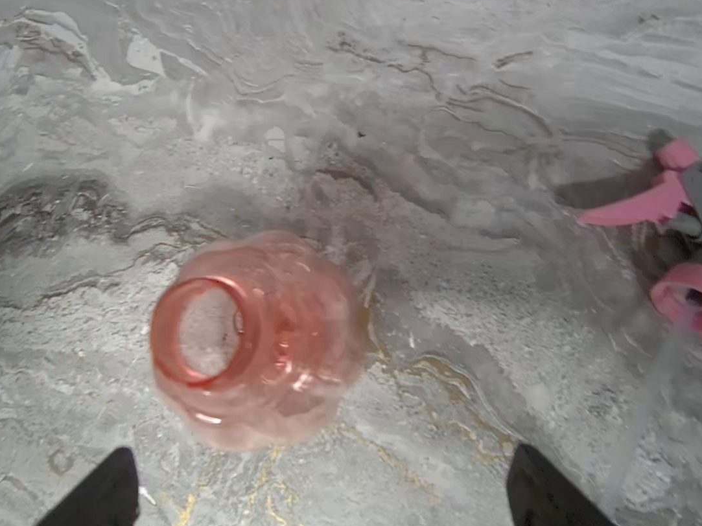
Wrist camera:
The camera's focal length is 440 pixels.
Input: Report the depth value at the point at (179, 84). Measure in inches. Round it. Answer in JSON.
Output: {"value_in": 11}
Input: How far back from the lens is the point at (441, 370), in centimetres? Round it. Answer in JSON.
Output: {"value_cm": 24}
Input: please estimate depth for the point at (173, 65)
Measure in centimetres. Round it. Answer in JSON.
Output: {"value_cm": 28}
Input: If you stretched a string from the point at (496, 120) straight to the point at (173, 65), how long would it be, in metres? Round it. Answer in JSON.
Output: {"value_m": 0.21}
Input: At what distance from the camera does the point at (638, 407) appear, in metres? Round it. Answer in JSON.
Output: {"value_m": 0.23}
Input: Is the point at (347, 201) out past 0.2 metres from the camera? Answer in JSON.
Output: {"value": true}
